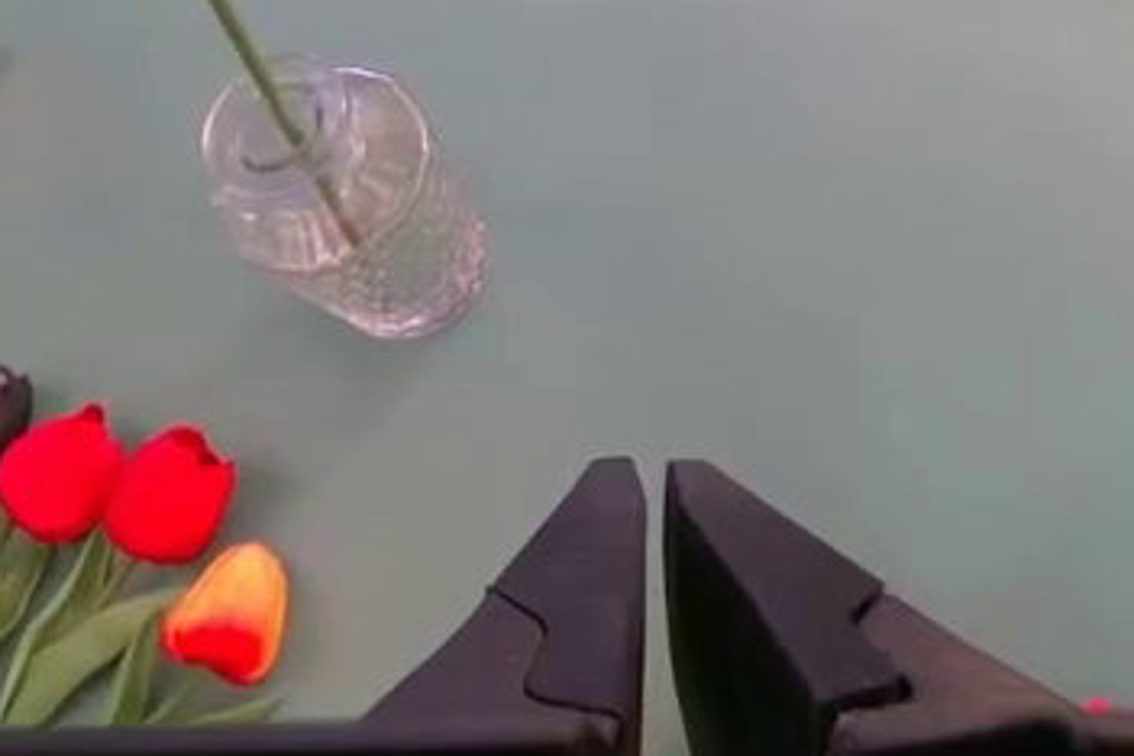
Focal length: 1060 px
Would lifting the red tulip seen at 172,495 straight up in the picture leave it on the left side of the image?
Answer: yes
With scissors working down from the picture's top, which of the red tulip seen at 172,495 or the orange tulip seen at 221,625 do they reach first?
Answer: the red tulip
